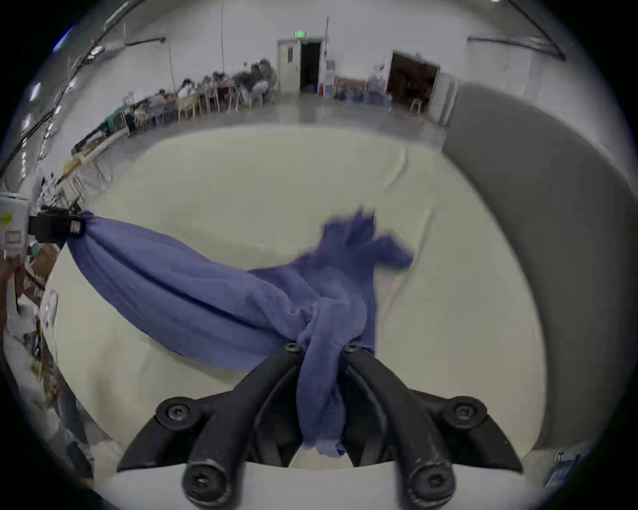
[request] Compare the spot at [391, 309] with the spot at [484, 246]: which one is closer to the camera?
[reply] the spot at [391, 309]
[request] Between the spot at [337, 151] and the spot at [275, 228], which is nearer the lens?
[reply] the spot at [275, 228]
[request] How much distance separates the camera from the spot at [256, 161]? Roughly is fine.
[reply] 0.57 meters
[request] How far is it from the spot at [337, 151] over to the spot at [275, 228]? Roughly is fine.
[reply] 0.44 meters
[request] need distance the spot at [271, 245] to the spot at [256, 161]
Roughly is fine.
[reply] 0.39 meters
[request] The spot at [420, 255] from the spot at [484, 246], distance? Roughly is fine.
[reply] 0.25 meters
